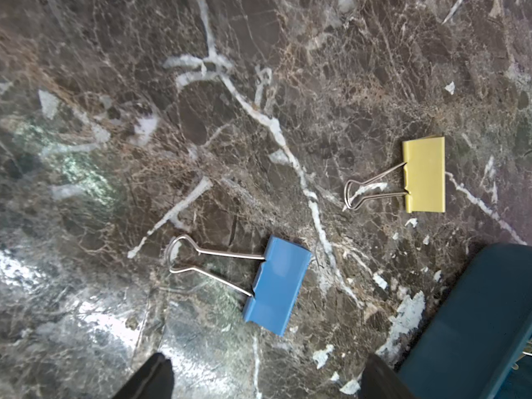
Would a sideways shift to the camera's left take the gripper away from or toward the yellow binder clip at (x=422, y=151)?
away from
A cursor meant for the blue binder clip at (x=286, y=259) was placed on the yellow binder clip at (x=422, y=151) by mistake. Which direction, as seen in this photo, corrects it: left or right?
left
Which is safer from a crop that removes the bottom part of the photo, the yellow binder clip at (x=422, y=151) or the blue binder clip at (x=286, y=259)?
the yellow binder clip
